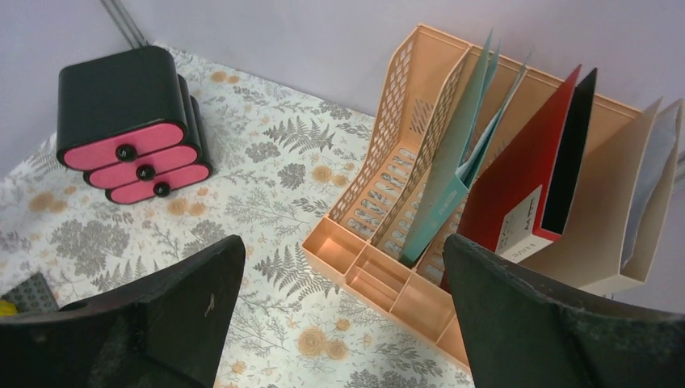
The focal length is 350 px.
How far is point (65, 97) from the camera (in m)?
0.573
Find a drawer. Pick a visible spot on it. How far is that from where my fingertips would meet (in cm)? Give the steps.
Where the fingertips would meet: at (343, 241), depth ≈ 14.9 cm
Drawer: at (177, 157), depth ≈ 61.3 cm
Ahead = object depth - fingertip depth = 61.3 - 14.9 = 46.4 cm
Right of the fingertips ≈ -29.6 cm
Down from the fingertips ≈ -9.0 cm
Total distance = sqrt(ahead^2 + right^2 + down^2) = sqrt(46.4^2 + (-29.6)^2 + (-9.0)^2) = 55.8 cm
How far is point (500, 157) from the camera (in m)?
0.556
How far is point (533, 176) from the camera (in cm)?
37.0
